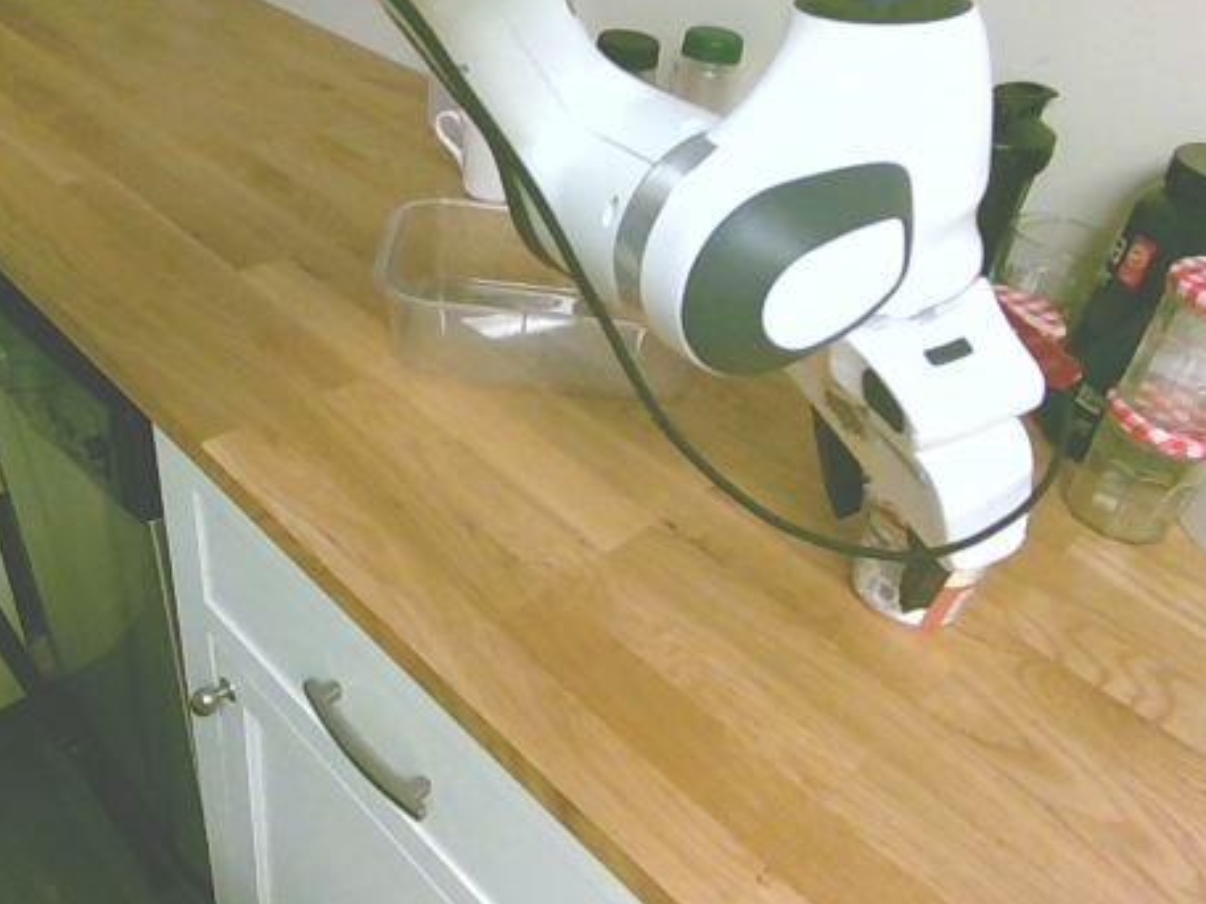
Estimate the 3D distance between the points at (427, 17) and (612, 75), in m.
0.108
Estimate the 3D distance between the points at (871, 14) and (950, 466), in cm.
19.5
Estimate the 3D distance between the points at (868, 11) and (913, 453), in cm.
19.1
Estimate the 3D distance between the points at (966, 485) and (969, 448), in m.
0.016
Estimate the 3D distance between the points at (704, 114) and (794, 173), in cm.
6.9
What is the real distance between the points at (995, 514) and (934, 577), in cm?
10.3
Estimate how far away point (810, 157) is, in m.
0.393
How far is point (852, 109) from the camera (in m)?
0.394
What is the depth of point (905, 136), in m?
0.404
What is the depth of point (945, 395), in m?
0.452
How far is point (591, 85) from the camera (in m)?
0.458
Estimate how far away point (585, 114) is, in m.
0.458
